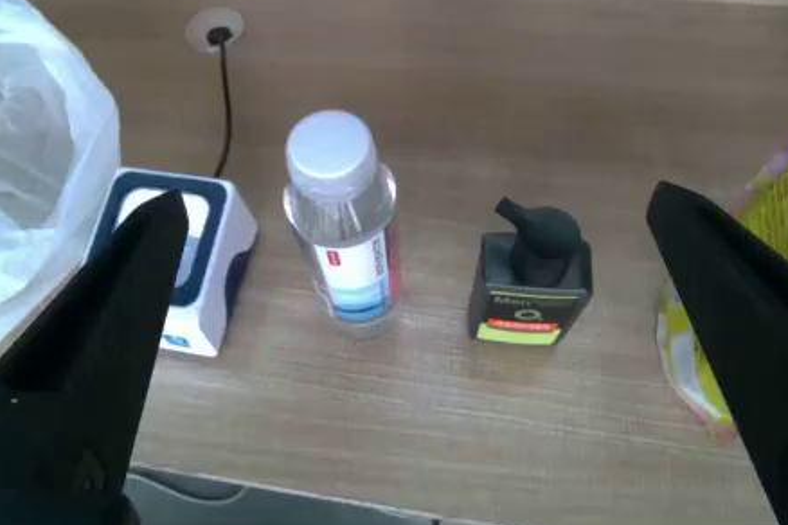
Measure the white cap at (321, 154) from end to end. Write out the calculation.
Physical size ~ 4.1 cm
Endpoints: (286, 154), (376, 154)
Size in pixels = 376 - 286 = 90 px
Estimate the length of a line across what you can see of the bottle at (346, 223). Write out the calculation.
Physical size ~ 4.9 cm
Endpoints: (293, 227), (392, 221)
Size in pixels = sqrt((392 - 293)**2 + (227 - 221)**2) = 99 px
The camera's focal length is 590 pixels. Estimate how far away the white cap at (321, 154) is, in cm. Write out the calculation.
Distance from the camera = focal length * physical size / size in pixels = 590 * 4.1 / 90 = 26.9 cm
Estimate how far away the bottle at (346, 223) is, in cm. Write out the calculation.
Distance from the camera = focal length * physical size / size in pixels = 590 * 4.9 / 99 = 29.2 cm
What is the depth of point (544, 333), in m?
0.394
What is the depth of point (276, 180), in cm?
50.8
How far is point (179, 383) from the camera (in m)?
0.425
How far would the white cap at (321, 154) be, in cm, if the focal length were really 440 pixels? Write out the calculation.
Distance from the camera = focal length * physical size / size in pixels = 440 * 4.1 / 90 = 20.0 cm
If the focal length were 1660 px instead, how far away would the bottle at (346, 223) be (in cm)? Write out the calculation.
Distance from the camera = focal length * physical size / size in pixels = 1660 * 4.9 / 99 = 82.2 cm
